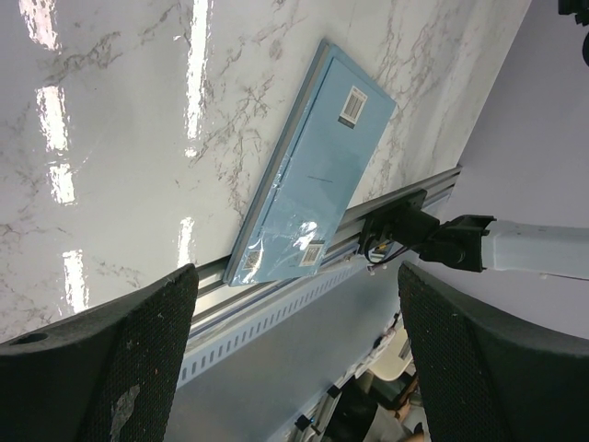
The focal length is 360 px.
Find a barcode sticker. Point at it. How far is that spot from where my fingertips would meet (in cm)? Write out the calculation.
Where the fingertips would meet: at (296, 268), depth ≈ 14.9 cm
Barcode sticker: at (354, 103), depth ≈ 32.2 cm
Forward = object depth - fingertip depth = 32.2 - 14.9 = 17.3 cm
Right of the fingertips ≈ 5.1 cm
Down from the fingertips ≈ -12.6 cm
Straight-line distance = √(forward² + right² + down²) = √(17.3² + 5.1² + (-12.6)²) = 22.0 cm
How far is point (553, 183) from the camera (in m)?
0.696
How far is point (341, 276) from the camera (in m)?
0.540
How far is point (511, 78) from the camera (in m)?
0.687
